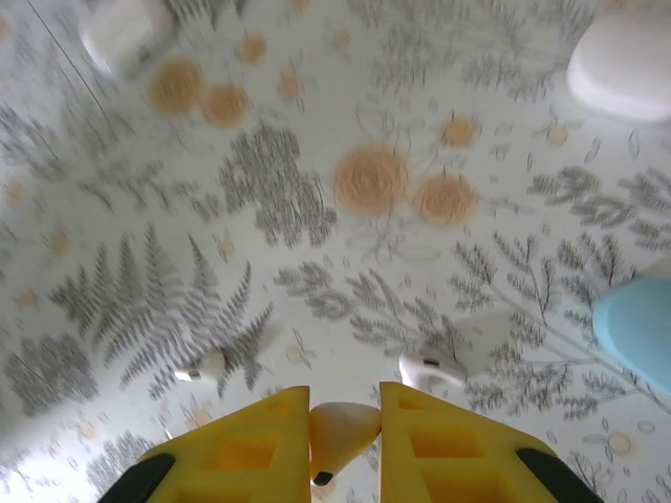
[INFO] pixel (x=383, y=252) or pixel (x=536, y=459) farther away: pixel (x=383, y=252)
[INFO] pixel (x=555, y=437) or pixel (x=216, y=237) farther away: pixel (x=216, y=237)
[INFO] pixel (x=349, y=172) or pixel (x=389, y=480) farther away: pixel (x=349, y=172)
